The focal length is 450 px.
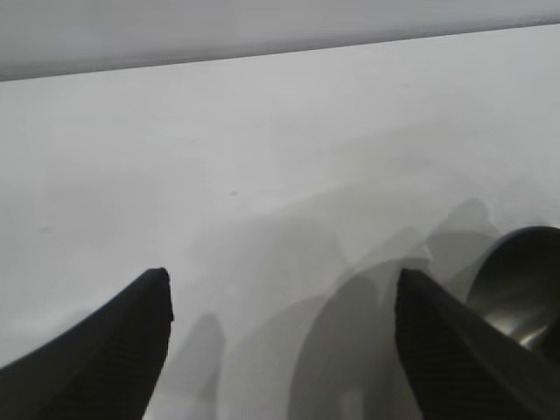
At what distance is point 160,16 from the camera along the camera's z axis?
30.6cm

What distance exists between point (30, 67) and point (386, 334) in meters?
0.287

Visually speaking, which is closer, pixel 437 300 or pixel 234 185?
pixel 437 300

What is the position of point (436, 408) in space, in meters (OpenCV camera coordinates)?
(0.032, 0.045, 0.098)

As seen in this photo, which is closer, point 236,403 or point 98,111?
point 236,403

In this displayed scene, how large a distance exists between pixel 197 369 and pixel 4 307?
99 millimetres

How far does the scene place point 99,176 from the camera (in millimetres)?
268

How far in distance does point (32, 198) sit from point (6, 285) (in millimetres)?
49

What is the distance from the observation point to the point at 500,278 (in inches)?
10.53

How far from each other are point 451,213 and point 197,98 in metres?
0.232

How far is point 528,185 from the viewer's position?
18.06 inches

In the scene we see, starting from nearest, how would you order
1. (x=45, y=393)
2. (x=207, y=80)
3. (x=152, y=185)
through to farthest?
(x=45, y=393) < (x=152, y=185) < (x=207, y=80)

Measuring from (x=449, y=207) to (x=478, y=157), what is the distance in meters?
0.085

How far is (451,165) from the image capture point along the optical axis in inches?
16.59

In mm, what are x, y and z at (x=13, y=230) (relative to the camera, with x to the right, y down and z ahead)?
(-140, 17, 235)

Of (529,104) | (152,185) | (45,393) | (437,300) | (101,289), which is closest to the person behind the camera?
(45,393)

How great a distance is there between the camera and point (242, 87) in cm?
35.2

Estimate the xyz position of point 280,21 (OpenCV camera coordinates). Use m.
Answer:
(-0.004, -0.146, 0.374)

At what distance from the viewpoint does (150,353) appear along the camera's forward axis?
0.344 feet

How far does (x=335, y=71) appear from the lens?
411 millimetres

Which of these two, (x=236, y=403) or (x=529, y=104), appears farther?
(x=529, y=104)

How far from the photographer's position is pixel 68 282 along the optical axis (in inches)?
9.25

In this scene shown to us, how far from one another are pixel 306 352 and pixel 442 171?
8.77 inches
